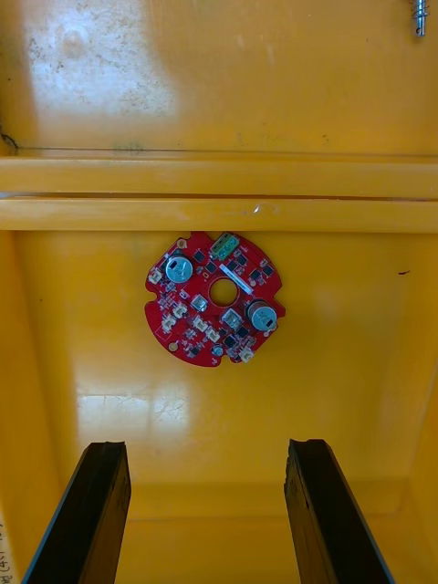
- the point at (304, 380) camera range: 271 millimeters.
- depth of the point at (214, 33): 196 millimeters.
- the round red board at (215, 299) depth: 242 millimeters.
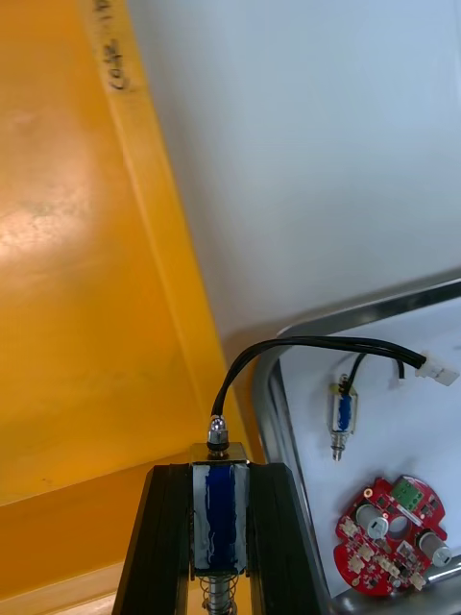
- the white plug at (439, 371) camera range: 252 millimeters.
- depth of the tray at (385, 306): 210 millimeters.
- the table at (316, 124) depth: 215 millimeters.
